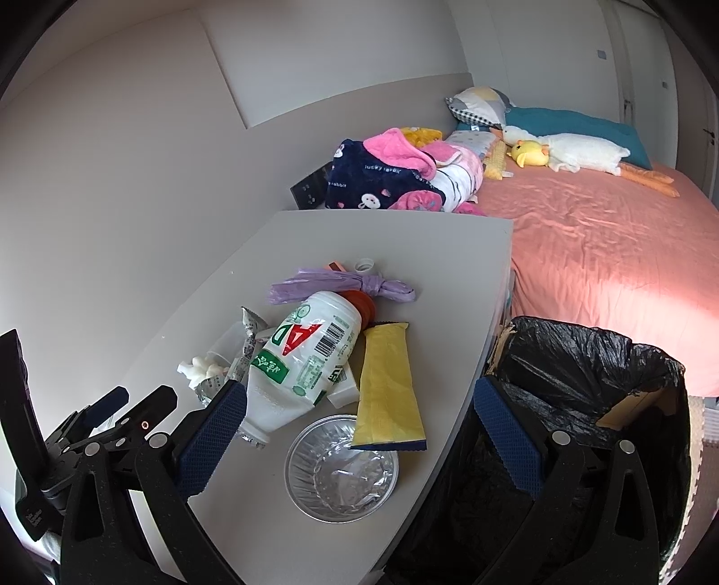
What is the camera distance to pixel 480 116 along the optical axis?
1.295 m

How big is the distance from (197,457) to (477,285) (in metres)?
0.294

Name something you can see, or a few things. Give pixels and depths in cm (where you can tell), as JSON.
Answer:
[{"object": "round foil dish", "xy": [324, 477], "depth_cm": 19.1}, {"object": "pink bed", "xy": [606, 251]}]

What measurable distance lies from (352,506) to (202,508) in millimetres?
157

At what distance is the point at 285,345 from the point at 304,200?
20.81 inches

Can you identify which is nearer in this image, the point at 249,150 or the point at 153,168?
the point at 153,168

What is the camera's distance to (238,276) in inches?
18.03

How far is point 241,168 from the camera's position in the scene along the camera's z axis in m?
0.493

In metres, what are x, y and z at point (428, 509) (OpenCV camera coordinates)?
(0.070, 0.208, 0.218)

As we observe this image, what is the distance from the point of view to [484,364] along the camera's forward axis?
23.3 cm

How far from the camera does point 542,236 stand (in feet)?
2.320

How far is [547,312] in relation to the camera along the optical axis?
2.302 feet

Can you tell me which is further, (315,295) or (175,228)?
(175,228)

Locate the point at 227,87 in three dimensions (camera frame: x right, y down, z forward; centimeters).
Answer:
(-27.5, -44.8, 39.0)

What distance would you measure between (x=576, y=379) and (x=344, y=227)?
45.9cm

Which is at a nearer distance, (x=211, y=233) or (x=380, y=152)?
(x=211, y=233)

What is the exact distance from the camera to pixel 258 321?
30.5 cm

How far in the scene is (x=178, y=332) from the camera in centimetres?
39.7
